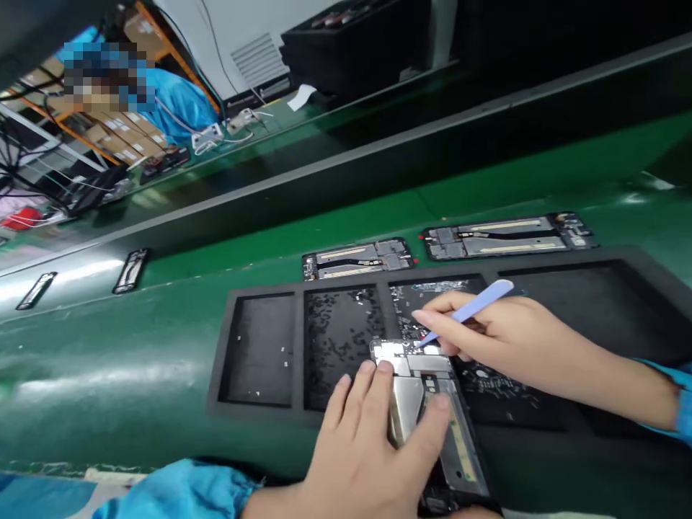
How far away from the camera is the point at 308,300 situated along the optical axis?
1.113ft

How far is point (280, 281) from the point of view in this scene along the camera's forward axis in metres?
0.377

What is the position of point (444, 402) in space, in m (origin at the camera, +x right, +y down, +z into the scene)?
(0.079, 0.157, 0.209)

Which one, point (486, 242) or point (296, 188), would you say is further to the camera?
point (296, 188)

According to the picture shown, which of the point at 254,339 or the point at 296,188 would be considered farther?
the point at 296,188

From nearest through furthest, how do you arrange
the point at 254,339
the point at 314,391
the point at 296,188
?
1. the point at 314,391
2. the point at 254,339
3. the point at 296,188

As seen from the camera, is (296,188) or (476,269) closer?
(476,269)

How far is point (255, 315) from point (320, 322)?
0.110m

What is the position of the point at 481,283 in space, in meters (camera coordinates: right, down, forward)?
(0.155, 0.039, 0.314)

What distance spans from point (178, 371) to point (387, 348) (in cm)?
33.8

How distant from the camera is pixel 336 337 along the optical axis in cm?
30.5

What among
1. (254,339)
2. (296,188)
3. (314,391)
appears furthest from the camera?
(296,188)

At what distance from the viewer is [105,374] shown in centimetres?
33.5

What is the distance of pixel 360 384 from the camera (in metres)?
0.234

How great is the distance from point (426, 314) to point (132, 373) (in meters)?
0.501

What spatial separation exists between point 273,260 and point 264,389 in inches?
10.55

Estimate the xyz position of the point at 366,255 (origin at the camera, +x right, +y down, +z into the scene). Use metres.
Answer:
(0.029, -0.007, 0.378)

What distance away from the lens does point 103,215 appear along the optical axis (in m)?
0.826

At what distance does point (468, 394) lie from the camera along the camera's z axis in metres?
0.257

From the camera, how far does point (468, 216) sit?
0.399 metres

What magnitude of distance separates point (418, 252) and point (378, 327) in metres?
0.157

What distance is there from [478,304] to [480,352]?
0.049m

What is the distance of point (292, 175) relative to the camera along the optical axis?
1.898 ft
